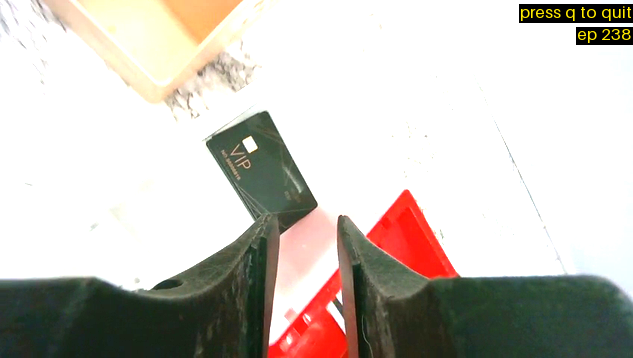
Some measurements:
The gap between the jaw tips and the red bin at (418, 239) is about 13.8 cm.
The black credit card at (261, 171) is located 11.8 cm from the end effector's fingertips.
